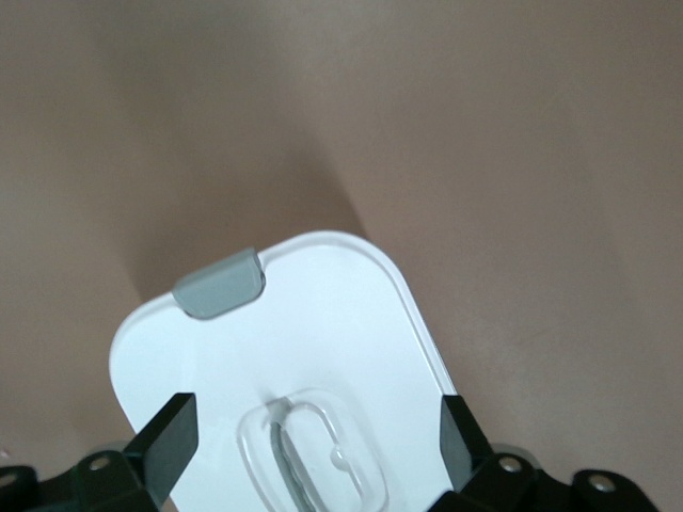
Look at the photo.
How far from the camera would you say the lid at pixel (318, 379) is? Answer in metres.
0.301 m
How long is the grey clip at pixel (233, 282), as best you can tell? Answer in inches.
2.5 in
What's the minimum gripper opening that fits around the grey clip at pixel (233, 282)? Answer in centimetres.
3.4 cm
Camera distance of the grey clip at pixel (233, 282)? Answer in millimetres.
283 mm
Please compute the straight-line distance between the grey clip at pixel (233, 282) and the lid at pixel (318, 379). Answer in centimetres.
9.3 cm
